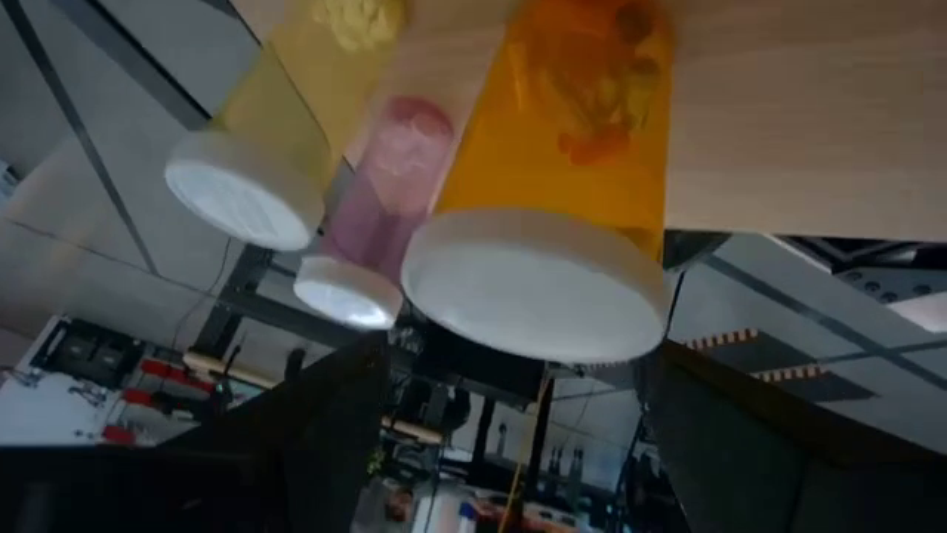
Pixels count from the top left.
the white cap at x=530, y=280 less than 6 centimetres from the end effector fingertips yes
